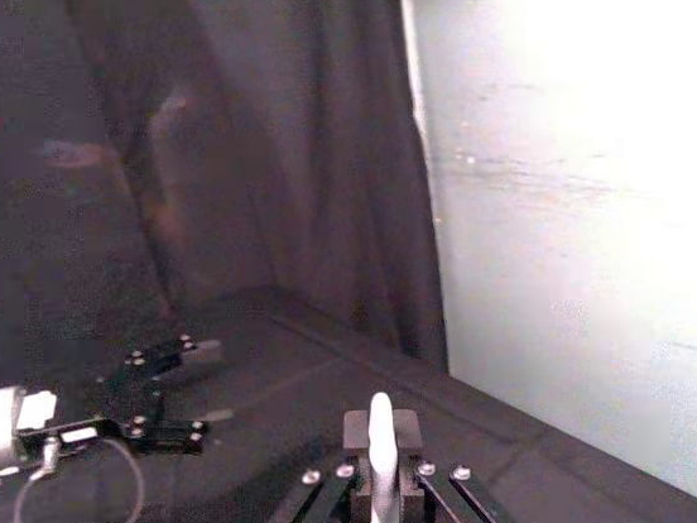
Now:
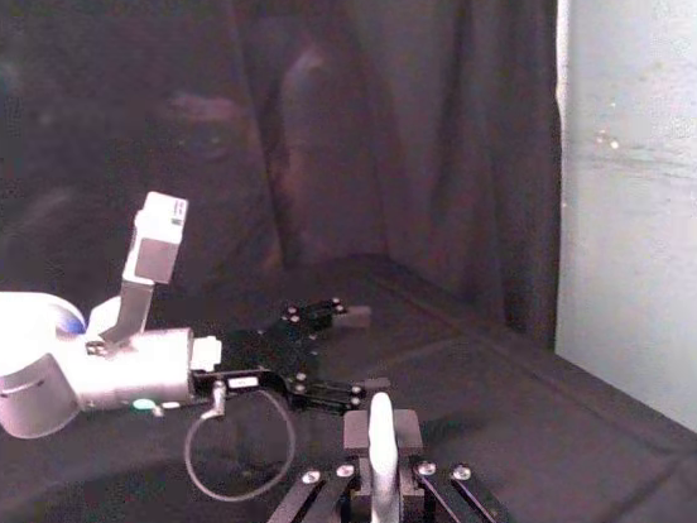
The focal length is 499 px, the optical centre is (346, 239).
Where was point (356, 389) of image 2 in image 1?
[198, 425]
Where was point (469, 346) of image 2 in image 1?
[343, 367]
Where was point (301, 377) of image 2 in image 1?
[139, 420]
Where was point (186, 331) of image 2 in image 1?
[12, 390]
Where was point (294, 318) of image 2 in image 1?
[138, 362]
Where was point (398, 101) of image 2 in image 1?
[268, 134]
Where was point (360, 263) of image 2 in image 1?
[247, 296]
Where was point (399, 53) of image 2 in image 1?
[263, 87]
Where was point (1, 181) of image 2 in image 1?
out of view
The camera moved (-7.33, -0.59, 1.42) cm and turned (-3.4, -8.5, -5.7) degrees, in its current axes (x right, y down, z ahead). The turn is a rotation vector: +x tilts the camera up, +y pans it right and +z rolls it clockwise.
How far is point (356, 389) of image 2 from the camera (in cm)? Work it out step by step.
In image 1: (198, 425)
Lens distortion: small
With the camera's turn undone = (198, 425) rotated by (3.4, 8.5, 5.7) degrees = (262, 375)
Shift in x = 262 - 356 = -94 px
Pixels from centre = 262 - 346 = -84 px
Depth = (focal length * move right - pixels from centre * move ahead) / shift = (499 * (-7.33) - (-84) * 1.42) / (-94) = (-3657.67 - (-119.28)) / (-94) = -3538.39 / (-94) = 37.6 cm
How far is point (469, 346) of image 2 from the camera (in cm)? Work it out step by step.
In image 1: (343, 367)
Lens distortion: small
With the camera's turn undone = (343, 367) rotated by (3.4, 8.5, 5.7) degrees = (406, 340)
Shift in x = 406 - 469 = -63 px
Pixels from centre = 406 - 346 = 60 px
Depth = (focal length * move right - pixels from centre * move ahead) / shift = (499 * (-7.33) - 60 * 1.42) / (-63) = (-3657.67 - 85.2) / (-63) = -3742.87 / (-63) = 59.4 cm
